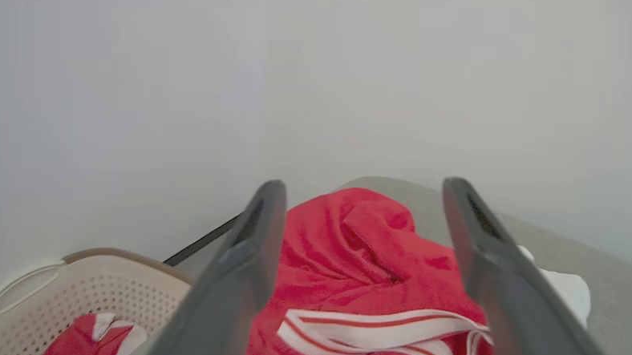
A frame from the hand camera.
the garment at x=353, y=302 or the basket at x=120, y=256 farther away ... the basket
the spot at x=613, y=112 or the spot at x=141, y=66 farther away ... the spot at x=141, y=66
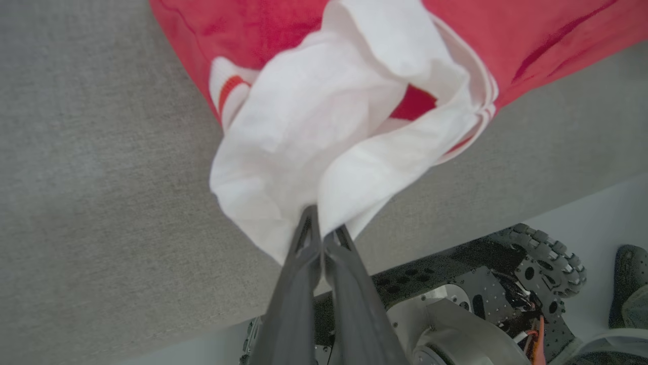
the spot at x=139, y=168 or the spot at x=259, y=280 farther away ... the spot at x=259, y=280
